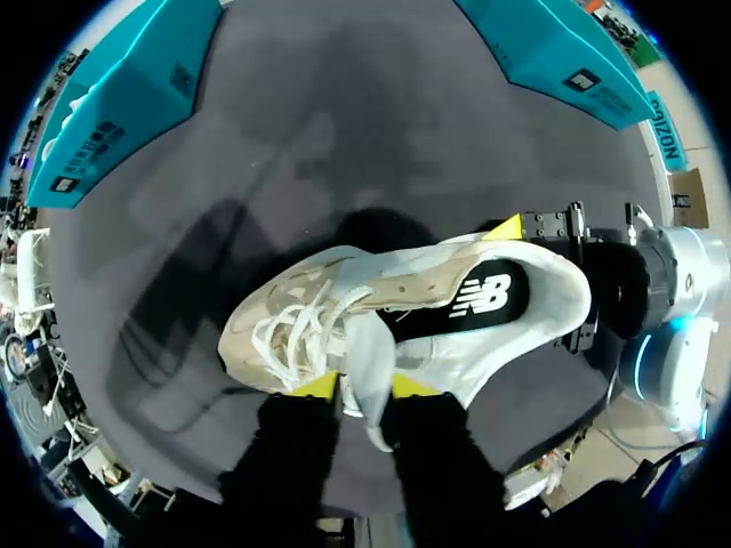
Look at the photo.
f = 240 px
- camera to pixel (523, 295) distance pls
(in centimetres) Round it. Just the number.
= 18
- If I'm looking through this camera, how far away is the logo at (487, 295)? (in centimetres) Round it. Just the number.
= 18
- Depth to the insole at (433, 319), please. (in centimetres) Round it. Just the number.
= 19
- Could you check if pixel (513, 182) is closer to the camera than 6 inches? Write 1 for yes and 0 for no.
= 0
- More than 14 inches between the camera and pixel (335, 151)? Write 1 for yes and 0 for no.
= 0
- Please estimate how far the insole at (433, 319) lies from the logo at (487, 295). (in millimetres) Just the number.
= 51
